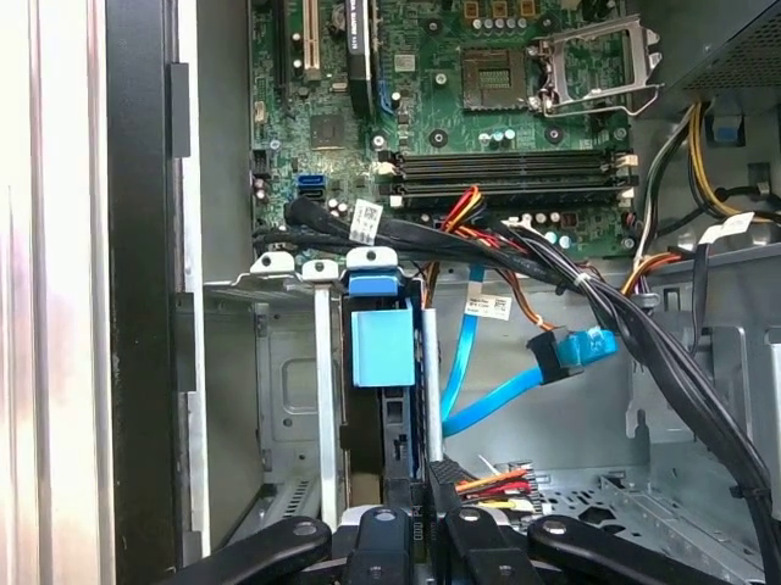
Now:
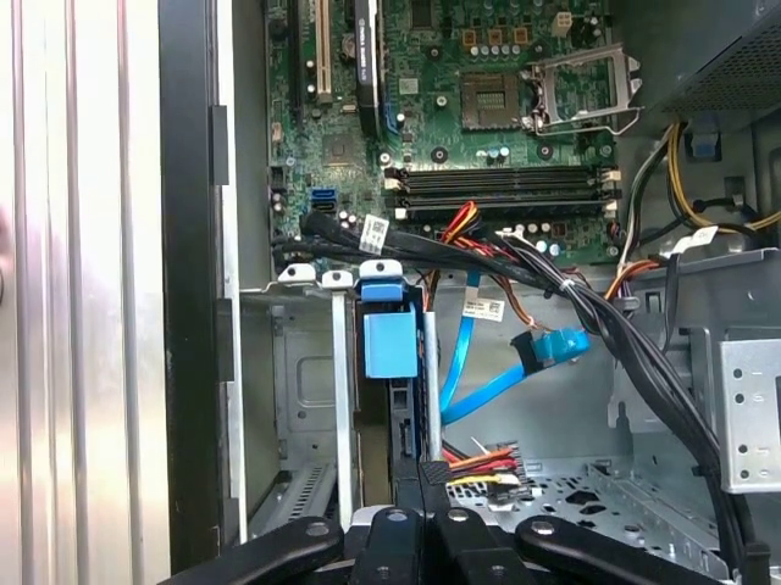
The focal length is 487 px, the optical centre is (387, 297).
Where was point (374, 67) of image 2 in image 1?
[365, 36]
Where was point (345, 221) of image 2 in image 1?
[335, 209]
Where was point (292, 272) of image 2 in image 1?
[267, 261]
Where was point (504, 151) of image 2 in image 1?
[509, 134]
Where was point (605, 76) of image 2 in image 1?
[620, 52]
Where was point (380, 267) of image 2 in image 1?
[370, 256]
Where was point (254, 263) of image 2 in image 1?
[230, 255]
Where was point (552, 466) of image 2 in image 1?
[561, 477]
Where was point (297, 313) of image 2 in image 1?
[282, 311]
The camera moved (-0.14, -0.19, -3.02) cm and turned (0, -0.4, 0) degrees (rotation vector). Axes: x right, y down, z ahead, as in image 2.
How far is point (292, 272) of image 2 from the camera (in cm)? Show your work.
In image 1: (267, 261)
Lens distortion: small
Corrected for the turn = (267, 261) rotated by (0, 0.4, 0) degrees = (271, 261)
Disparity in x = 271 − 292 = -21 px
Pixels from centre = 271 − 387 = -116 px
Depth = (focal length × move right − pixels from centre × move ahead) ÷ disparity = (487 × (-0.14) − (-116) × (-3.02)) ÷ (-21) = (-68.18 − 350.32) ÷ (-21) = -418.5 ÷ (-21) = 19.9 cm
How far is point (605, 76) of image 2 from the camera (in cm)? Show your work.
In image 1: (620, 52)
Lens distortion: small
Corrected for the turn = (620, 52) rotated by (0, 0.4, 0) degrees = (624, 51)
Disparity in y = 51 − 76 = -25 px
Pixels from centre = 51 − 297 = -246 px
Depth = (focal length × move down − pixels from centre × move ahead) ÷ disparity = (487 × (-0.19) − (-246) × (-3.02)) ÷ (-25) = (-92.53 − 742.92) ÷ (-25) = -835.45 ÷ (-25) = 33.4 cm
